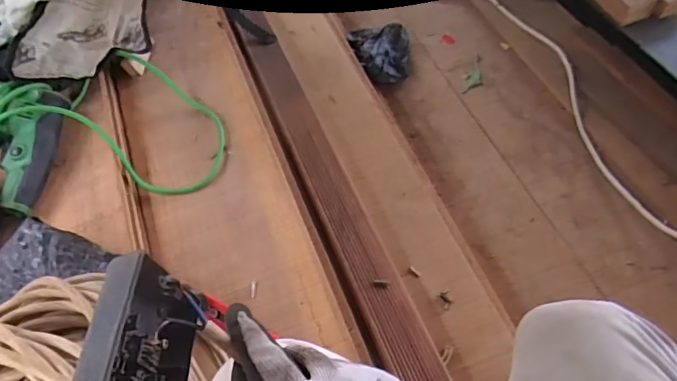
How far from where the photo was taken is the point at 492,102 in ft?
3.62

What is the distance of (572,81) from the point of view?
1068mm

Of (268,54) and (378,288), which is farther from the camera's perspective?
(268,54)

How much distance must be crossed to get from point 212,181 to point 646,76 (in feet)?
2.94

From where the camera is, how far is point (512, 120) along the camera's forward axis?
1.07 m

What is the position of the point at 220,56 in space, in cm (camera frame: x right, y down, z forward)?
(-19.6, -22.4, 85.8)

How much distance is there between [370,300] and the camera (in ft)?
2.36

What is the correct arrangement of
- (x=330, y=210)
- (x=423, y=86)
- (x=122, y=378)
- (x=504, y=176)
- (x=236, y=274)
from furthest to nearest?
(x=423, y=86) → (x=504, y=176) → (x=330, y=210) → (x=236, y=274) → (x=122, y=378)

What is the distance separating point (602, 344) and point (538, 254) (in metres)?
0.48

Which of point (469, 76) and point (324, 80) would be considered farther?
point (469, 76)

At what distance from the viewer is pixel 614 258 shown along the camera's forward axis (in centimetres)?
88.8

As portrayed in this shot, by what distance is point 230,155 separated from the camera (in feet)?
2.42

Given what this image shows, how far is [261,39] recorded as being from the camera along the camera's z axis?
1036 mm

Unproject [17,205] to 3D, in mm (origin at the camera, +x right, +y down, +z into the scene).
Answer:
(-395, 18, 633)

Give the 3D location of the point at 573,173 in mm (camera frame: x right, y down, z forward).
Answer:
(446, -32, 976)

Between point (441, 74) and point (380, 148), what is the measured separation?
322 millimetres

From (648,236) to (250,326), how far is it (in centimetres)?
84.3

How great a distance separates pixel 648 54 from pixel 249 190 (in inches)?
33.30

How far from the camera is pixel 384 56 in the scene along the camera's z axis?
1117 mm

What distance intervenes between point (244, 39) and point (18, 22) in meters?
0.49

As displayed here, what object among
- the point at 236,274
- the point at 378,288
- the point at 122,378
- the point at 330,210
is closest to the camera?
the point at 122,378

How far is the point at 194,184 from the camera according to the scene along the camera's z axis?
71.7 cm

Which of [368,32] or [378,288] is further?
[368,32]
